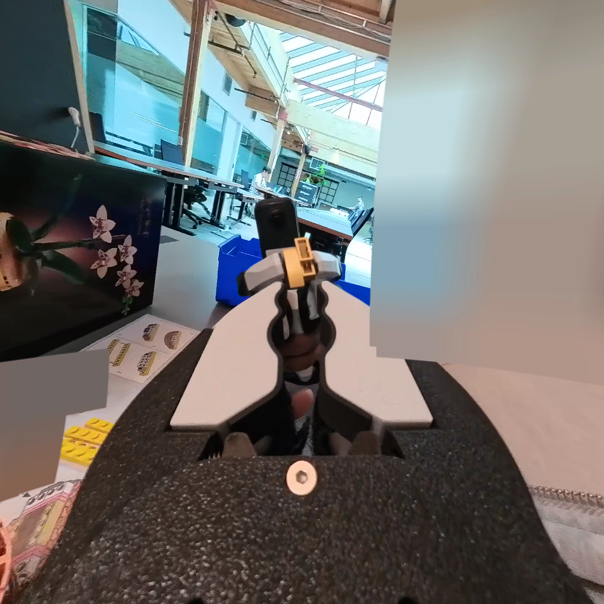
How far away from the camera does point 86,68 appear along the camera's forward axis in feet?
12.409

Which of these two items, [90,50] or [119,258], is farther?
[90,50]

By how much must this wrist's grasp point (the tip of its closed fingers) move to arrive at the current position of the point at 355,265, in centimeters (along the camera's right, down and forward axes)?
(99.0, -66.0, 456.0)

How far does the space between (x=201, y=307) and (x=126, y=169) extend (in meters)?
0.227

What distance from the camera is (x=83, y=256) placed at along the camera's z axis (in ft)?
0.844

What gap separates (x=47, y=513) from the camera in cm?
15.1

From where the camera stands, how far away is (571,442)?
0.144 metres

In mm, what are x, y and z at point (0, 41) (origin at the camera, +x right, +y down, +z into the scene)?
(-301, -260, 253)

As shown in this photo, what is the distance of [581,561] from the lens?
11.6cm

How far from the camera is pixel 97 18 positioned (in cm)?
367.3

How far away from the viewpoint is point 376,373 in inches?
2.99

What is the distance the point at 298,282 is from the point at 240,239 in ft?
1.674

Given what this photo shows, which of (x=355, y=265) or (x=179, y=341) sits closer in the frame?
(x=179, y=341)

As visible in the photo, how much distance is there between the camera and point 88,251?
0.857 ft

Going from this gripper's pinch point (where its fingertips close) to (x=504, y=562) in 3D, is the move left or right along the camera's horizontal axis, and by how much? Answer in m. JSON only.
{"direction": "right", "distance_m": 0.031}

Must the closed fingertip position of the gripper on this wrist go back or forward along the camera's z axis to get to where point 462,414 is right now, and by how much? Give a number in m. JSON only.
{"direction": "back", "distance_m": 0.080}

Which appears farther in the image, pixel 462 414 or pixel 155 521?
pixel 462 414

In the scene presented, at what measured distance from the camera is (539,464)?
0.143 meters

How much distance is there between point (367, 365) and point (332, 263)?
0.296ft

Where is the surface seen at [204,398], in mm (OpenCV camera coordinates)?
(-27, 27, 70)

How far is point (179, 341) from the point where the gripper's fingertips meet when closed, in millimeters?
264

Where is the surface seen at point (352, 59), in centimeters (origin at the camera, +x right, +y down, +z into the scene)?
(98.0, -467.6, 488.8)

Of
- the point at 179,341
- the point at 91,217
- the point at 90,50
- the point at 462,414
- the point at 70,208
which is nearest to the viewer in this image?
the point at 462,414

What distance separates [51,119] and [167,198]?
10.466ft

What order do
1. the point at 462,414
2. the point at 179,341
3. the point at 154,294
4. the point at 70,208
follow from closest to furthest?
1. the point at 462,414
2. the point at 70,208
3. the point at 179,341
4. the point at 154,294

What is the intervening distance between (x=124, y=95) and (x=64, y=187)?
570.5 centimetres
